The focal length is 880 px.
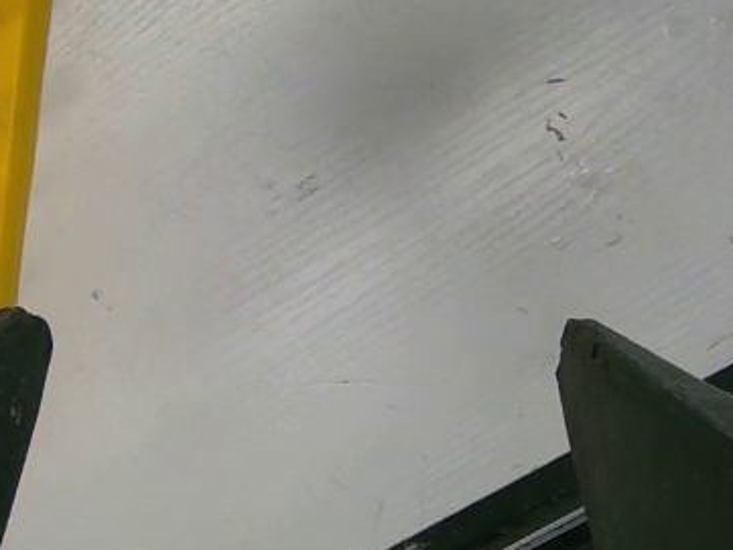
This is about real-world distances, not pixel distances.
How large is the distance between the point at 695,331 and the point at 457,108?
0.383 feet

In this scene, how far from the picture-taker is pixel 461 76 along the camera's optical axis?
28.0cm

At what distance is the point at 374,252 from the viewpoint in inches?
11.95

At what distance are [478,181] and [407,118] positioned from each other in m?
0.032

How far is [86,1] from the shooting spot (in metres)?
0.272

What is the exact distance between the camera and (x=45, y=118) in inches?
11.28

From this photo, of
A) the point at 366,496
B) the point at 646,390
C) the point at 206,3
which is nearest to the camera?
the point at 646,390

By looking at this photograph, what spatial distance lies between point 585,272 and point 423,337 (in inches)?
2.39

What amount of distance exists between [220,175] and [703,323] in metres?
0.175

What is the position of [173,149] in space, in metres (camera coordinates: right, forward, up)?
(-0.065, 0.290, 0.042)

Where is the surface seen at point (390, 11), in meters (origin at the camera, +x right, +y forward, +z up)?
(0.007, 0.272, 0.083)

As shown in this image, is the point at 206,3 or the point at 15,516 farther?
the point at 15,516

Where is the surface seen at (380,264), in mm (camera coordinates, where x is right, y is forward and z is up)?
(5, 305, 4)

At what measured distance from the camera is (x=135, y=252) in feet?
0.999

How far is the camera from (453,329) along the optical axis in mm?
315

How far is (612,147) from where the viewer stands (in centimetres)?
28.9

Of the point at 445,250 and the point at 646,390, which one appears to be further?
the point at 445,250

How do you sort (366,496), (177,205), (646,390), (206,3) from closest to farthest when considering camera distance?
(646,390) → (206,3) → (177,205) → (366,496)

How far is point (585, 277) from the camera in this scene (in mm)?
306

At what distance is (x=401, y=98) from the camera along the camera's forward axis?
283 mm

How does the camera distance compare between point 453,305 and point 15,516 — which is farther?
point 15,516

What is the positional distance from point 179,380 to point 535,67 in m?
0.167

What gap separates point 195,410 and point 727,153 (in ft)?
0.678
